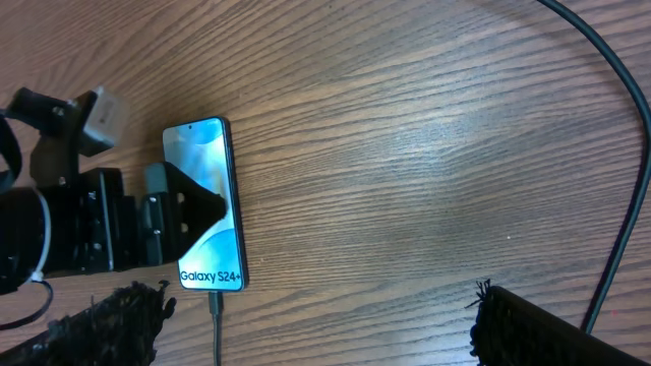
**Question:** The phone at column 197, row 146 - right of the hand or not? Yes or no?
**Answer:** No

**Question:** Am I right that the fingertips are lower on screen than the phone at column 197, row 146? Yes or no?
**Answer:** Yes.

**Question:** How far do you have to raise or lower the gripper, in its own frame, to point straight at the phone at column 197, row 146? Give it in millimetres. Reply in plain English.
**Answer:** In gripper coordinates, the vertical correction needed to align with the phone at column 197, row 146 is 24 mm down.

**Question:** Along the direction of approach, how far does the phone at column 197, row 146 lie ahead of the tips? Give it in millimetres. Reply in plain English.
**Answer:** Along the gripper's pointing direction, the phone at column 197, row 146 lies ahead of the fingertips by 211 mm.

